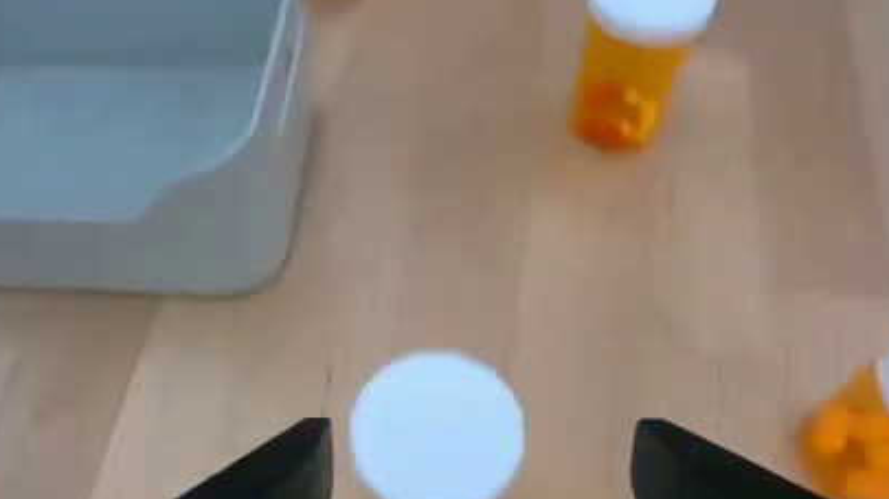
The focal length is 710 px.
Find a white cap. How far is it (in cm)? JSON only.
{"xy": [437, 412], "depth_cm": 18.4}
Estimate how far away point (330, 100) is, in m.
0.324
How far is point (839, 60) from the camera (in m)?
0.324
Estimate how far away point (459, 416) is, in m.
0.183
